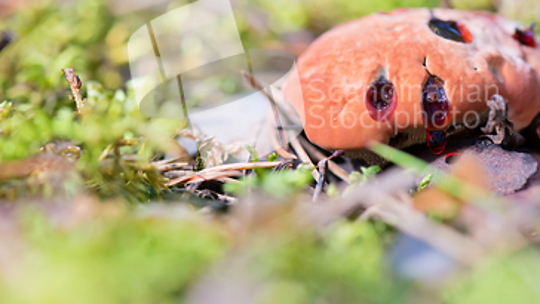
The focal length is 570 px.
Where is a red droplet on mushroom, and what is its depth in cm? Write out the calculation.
Position in the image: (435, 113)
Edge pixels: (433, 76), (438, 153)
Size in pixels = sqrt((438 - 433)^2 + (153 - 76)^2) = 77 px
Actual size: about 1.5 cm
Distance = focal length * actual size / size in pixels = 570 * 1.5 / 77 = 11.1 cm
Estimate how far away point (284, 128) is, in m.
0.128
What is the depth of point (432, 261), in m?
0.084
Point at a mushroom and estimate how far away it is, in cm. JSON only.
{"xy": [417, 77], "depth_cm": 10.9}
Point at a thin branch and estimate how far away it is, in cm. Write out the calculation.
Position in the image: (220, 171)
Edge pixels: (165, 184), (282, 162)
Size in pixels = sqrt((282 - 165)^2 + (184 - 162)^2) = 119 px
Actual size: about 2.5 cm
Distance = focal length * actual size / size in pixels = 570 * 2.5 / 119 = 12.0 cm
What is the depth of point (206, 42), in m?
0.189
